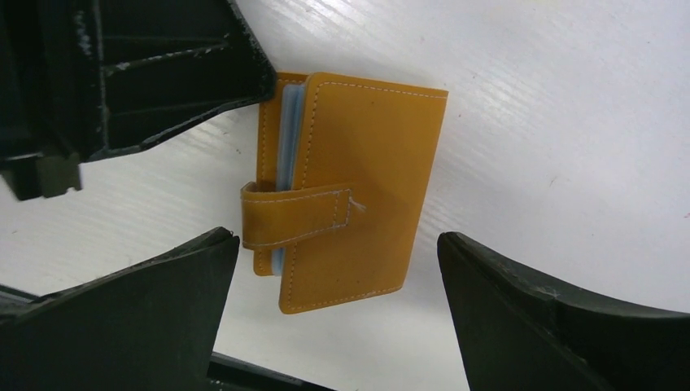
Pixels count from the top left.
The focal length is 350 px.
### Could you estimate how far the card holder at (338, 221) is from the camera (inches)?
Around 6.3 in.

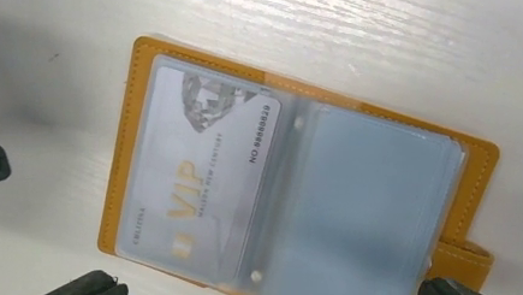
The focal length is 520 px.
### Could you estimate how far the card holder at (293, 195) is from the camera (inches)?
Around 8.8 in.

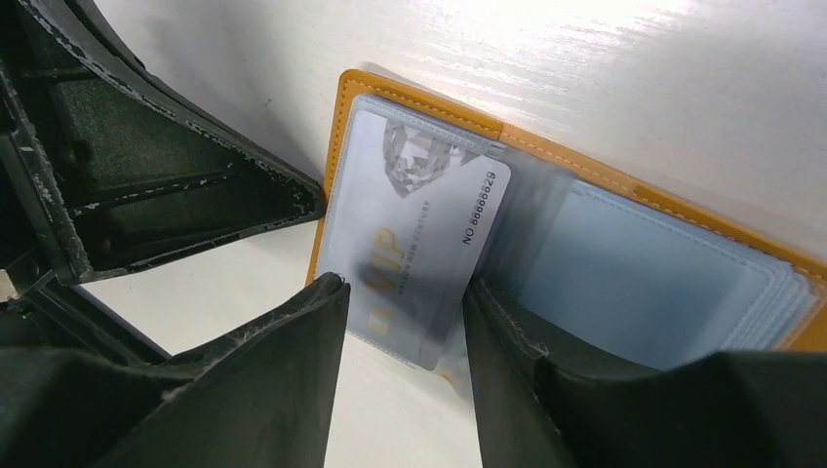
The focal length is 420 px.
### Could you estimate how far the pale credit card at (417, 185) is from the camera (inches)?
Around 5.6 in.

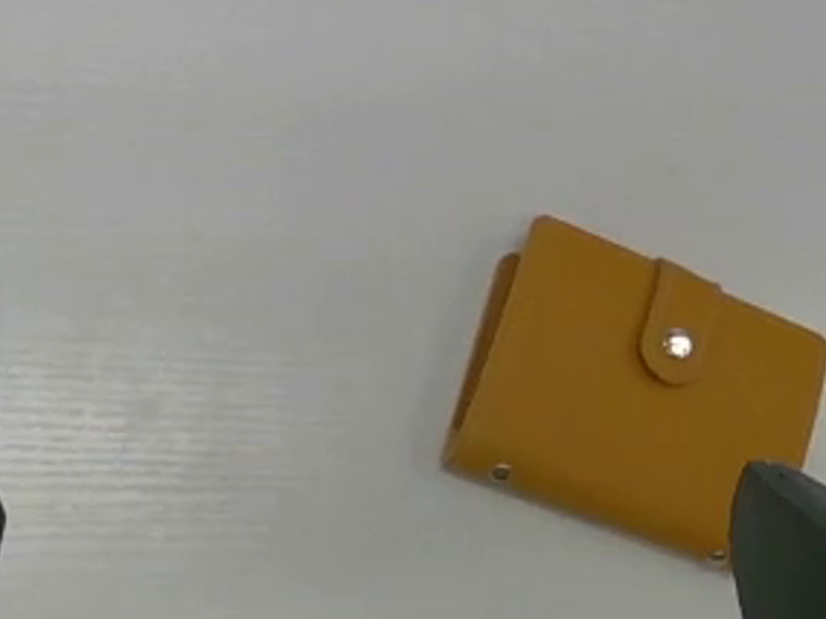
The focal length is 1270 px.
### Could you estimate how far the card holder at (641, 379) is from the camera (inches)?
Around 14.6 in.

